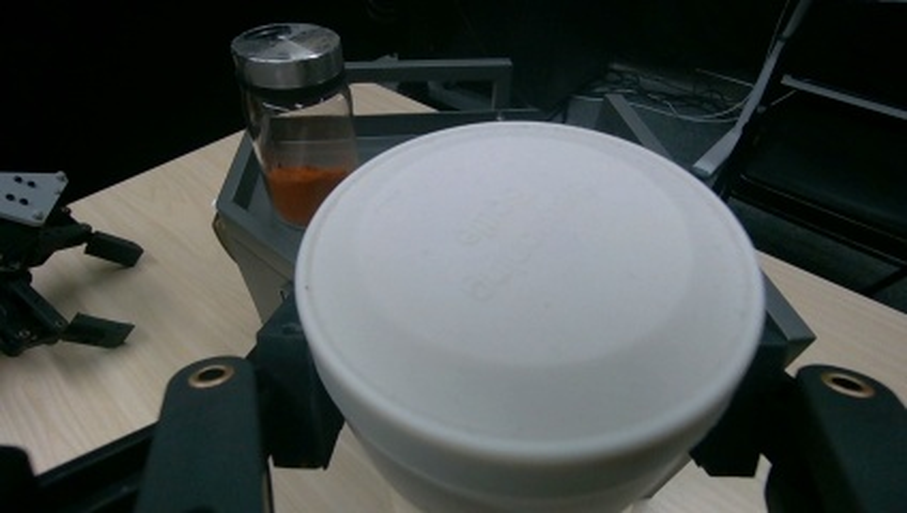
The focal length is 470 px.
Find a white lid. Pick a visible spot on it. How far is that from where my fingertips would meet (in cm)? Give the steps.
Where the fingertips would meet: at (489, 283), depth ≈ 11.2 cm
White lid: at (535, 278), depth ≈ 7.3 cm
Forward = object depth − fingertip depth = 7.3 − 11.2 = -3.9 cm
Right of the fingertips ≈ 0.4 cm
Down from the fingertips ≈ -0.3 cm
Straight-line distance = √(forward² + right² + down²) = √((-3.9)² + 0.4² + (-0.3)²) = 3.9 cm
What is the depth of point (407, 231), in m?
0.080
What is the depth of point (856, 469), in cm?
5.6
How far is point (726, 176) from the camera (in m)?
1.052
